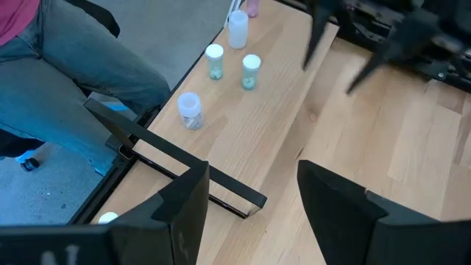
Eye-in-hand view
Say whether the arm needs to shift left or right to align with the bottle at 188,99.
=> left
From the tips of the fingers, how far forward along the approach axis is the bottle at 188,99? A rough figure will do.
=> 23 cm
